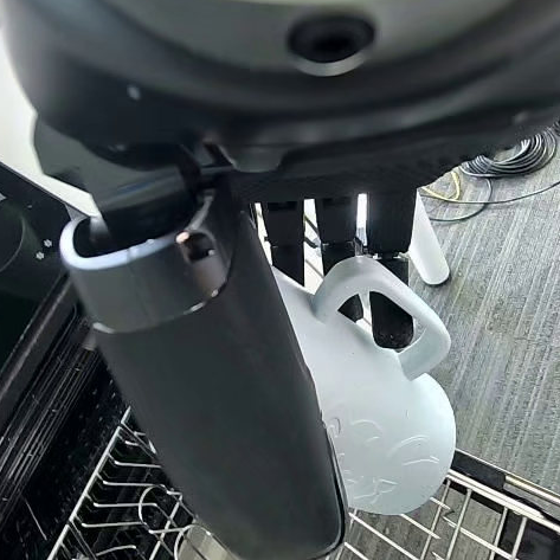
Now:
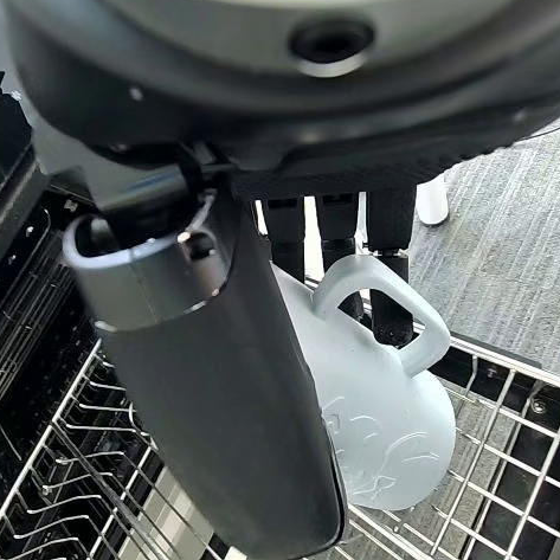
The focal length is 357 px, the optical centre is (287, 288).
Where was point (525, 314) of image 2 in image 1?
[537, 373]
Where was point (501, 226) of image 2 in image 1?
[503, 284]
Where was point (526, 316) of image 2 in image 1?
[538, 375]
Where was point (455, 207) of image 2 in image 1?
[456, 267]
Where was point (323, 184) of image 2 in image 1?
on the gripper
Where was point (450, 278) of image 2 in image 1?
[458, 338]
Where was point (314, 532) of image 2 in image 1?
on the gripper
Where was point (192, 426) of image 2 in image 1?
on the gripper
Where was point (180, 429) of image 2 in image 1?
on the gripper
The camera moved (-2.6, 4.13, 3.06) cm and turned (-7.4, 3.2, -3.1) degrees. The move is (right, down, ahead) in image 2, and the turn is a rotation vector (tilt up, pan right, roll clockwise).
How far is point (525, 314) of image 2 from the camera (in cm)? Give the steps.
Match in image 1: (537, 373)
Lens distortion: small
With the camera's turn undone = (537, 373) rotated by (7.4, -3.2, 3.1) degrees = (500, 335)
Shift in x = 500 - 525 = -25 px
Pixels from centre = 500 - 287 = 213 px
Depth = (focal length * move right - pixels from centre * move ahead) / shift = (357 * (-2.6) - 213 * 3.06) / (-25) = (-928.2 - 651.78) / (-25) = -1579.98 / (-25) = 63.2 cm
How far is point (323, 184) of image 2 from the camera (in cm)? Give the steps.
Match in image 1: it moves with the camera, so can't triangulate
Estimated depth ≈ 7.0 cm
